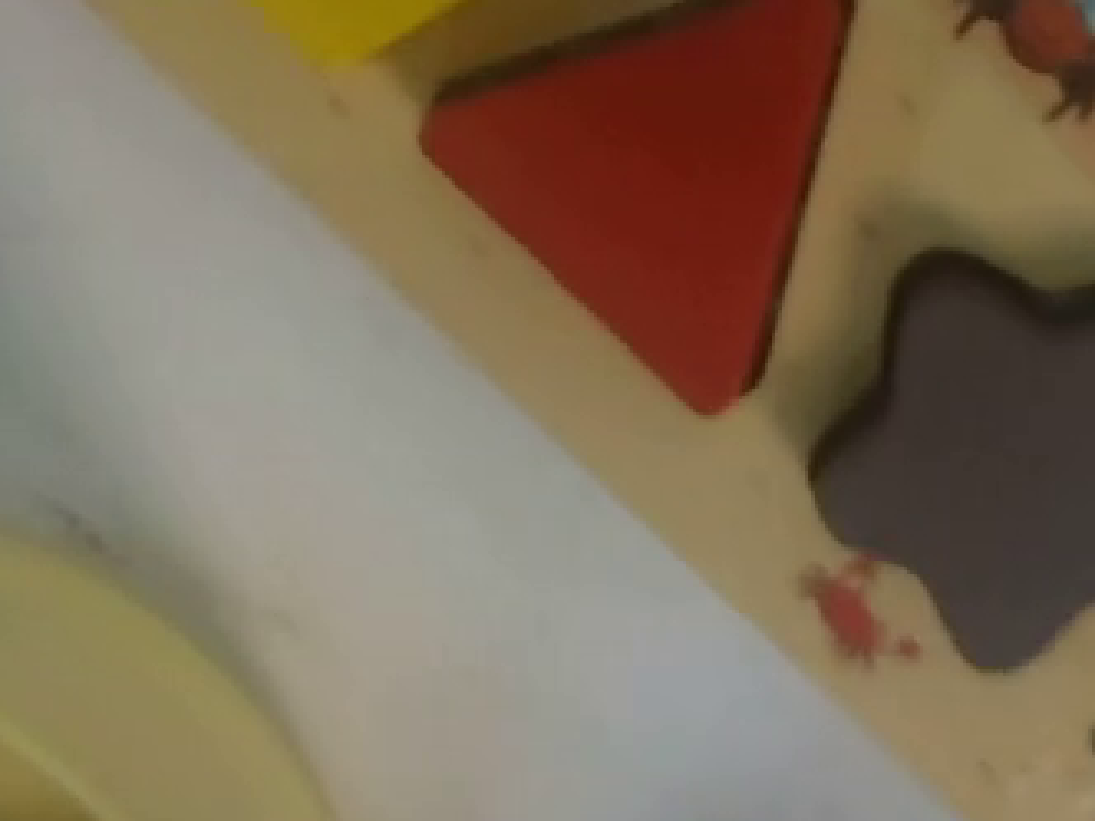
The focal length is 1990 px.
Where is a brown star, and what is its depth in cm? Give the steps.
Pixel: (1020, 459)
Endpoints: (991, 670), (1046, 292)
Span in pixels = sqrt((1046 - 991)^2 + (670 - 292)^2) = 382 px
Physical span: about 3.5 cm
Distance from the camera = focal length * physical span / span in pixels = 1990 * 3.5 / 382 = 18.2 cm
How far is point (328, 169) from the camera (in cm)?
18.1
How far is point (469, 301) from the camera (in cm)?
18.2
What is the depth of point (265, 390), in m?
0.188
